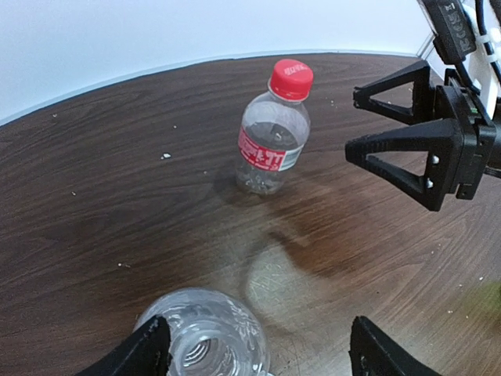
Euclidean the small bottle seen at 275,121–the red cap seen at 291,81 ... 3.9cm
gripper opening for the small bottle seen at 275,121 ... 5.9cm
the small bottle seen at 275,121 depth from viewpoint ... 20.4cm
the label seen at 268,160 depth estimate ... 23.1cm
